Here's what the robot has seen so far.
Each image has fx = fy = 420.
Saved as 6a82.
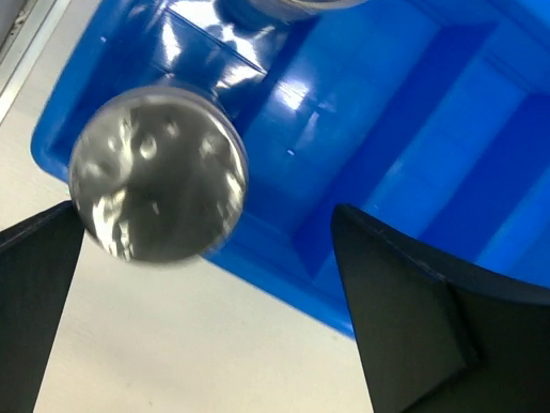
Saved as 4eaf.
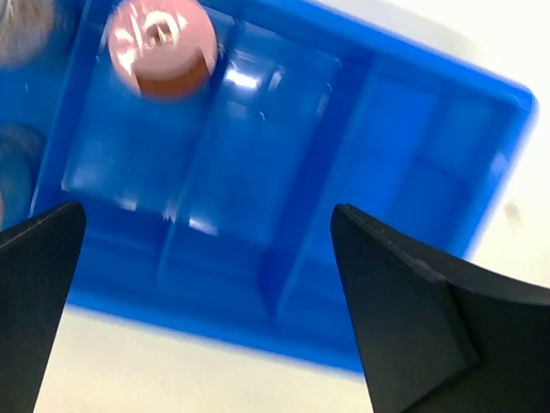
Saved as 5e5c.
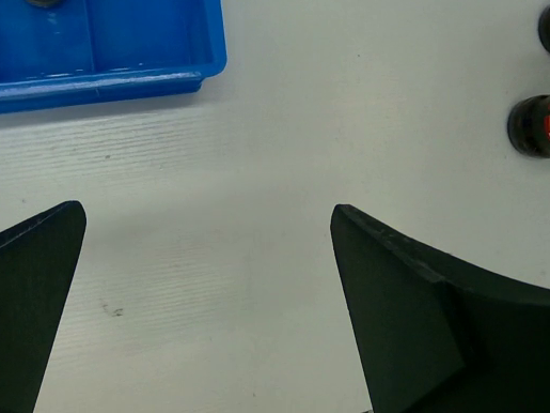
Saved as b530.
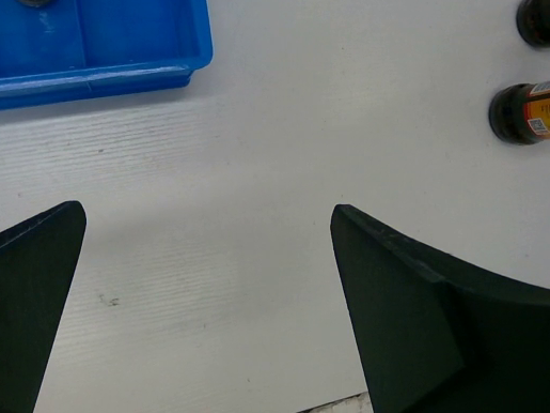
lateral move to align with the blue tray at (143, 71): 0.050 meters left
